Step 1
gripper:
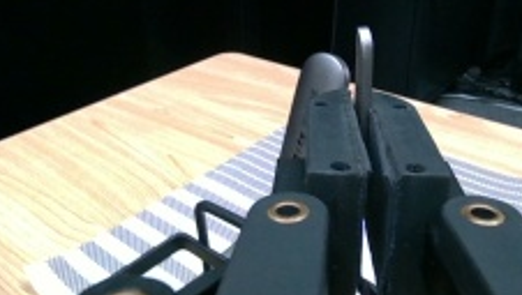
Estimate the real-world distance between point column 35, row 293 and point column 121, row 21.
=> 1.13 m
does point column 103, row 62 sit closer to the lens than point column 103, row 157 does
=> no
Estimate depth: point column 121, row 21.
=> 1.35 m
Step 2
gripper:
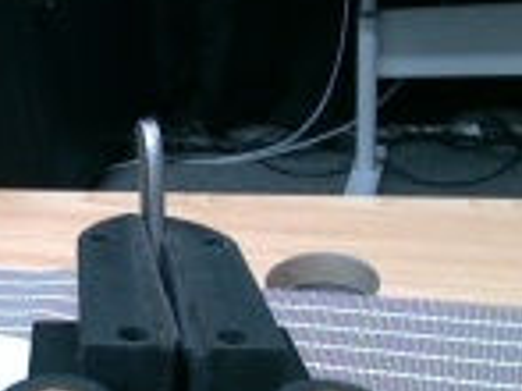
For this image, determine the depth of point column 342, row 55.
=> 1.94 m
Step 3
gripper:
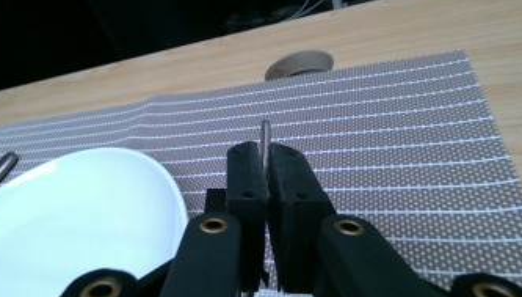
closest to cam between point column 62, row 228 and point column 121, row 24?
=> point column 62, row 228
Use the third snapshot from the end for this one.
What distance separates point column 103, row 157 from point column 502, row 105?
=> 1.73 m
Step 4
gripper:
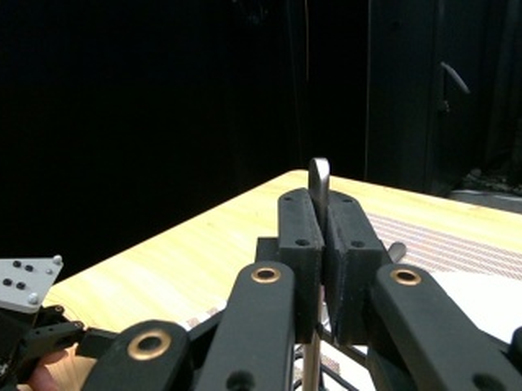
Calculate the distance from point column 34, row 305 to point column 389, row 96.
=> 1.44 m
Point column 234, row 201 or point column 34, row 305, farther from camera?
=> point column 234, row 201
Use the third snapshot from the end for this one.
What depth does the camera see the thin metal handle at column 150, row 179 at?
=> 0.11 m
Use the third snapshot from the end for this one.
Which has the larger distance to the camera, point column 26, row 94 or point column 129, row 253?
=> point column 26, row 94
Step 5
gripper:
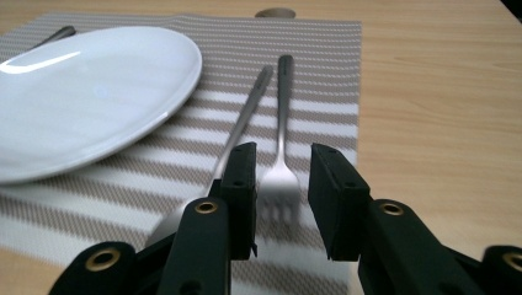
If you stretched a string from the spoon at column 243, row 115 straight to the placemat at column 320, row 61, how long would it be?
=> 0.10 m
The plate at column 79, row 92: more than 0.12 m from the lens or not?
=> yes
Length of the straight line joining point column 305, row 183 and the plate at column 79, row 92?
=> 0.21 m
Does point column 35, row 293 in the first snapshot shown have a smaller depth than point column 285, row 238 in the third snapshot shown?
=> no
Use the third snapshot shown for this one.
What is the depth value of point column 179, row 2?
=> 1.39 m
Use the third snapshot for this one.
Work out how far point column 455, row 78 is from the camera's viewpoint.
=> 0.20 m
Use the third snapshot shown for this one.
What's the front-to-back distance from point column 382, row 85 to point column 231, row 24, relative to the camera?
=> 1.69 m
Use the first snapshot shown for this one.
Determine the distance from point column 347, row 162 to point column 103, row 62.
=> 1.36 m
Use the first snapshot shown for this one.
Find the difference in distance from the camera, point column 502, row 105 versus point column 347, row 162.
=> 1.75 m
